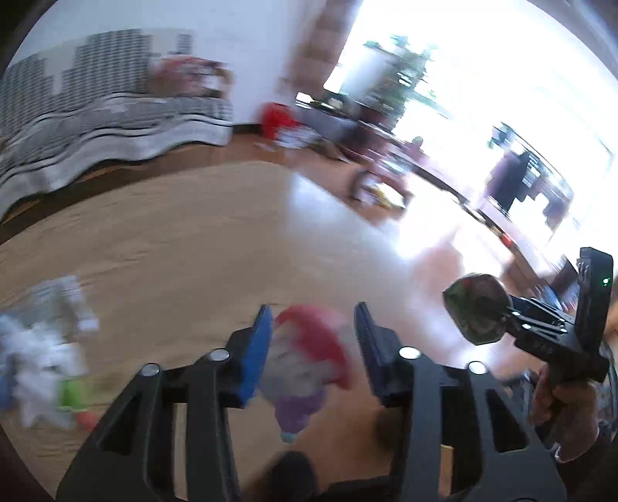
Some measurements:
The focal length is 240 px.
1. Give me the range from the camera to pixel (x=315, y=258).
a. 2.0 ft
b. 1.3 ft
b.
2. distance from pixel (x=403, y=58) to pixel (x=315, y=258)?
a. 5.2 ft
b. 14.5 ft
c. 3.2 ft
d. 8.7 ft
d.
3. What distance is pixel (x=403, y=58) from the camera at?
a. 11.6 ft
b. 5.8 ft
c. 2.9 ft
b.
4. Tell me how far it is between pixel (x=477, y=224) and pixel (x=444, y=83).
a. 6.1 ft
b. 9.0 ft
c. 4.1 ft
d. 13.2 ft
a.
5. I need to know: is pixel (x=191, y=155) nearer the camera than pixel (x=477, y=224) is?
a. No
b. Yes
b.
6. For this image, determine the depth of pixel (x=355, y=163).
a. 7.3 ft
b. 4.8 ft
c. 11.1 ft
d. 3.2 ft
a.
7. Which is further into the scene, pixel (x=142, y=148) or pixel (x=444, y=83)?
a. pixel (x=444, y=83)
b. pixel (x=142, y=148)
a.
